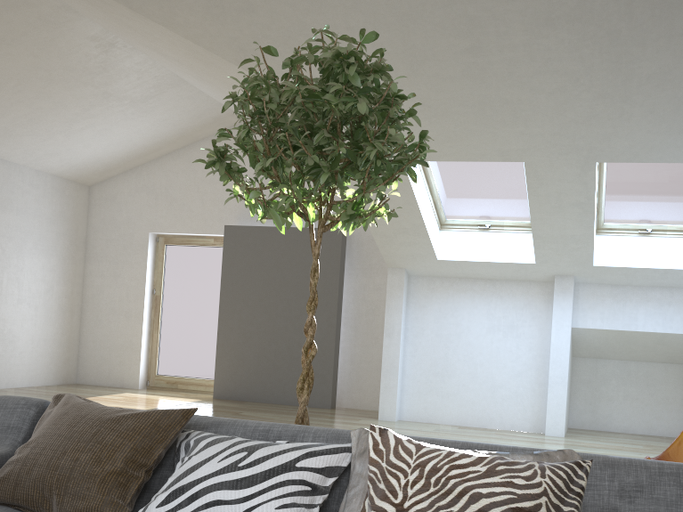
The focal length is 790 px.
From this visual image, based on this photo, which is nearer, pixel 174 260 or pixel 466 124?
pixel 466 124

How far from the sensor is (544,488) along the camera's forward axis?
174 centimetres

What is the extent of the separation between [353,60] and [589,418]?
24.7 ft

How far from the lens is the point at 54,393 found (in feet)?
31.9

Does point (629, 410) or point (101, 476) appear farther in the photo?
point (629, 410)

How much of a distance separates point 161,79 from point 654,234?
5.57 metres

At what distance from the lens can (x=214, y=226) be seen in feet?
35.5

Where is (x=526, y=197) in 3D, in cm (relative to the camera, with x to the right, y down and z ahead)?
(184, -58, 781)

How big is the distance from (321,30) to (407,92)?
3605 mm

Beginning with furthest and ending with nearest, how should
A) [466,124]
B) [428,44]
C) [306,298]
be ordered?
[306,298] → [466,124] → [428,44]

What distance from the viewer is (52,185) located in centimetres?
1074

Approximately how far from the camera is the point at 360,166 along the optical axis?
2.63 m

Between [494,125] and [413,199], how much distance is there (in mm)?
1429

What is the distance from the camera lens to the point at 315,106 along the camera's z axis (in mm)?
2546

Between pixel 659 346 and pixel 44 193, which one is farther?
pixel 44 193

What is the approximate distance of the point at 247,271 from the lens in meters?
10.2

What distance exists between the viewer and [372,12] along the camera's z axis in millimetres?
5459

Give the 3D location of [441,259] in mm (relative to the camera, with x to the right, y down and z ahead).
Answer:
(1077, 40, 8502)

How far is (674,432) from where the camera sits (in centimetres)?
867

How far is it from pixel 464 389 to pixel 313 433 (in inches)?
260

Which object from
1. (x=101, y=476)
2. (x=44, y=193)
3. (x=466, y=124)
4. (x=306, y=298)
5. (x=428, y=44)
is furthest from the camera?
(x=44, y=193)

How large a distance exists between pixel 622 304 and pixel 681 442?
4.65 metres

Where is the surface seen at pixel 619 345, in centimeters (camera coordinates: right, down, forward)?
(309, 98, 856)
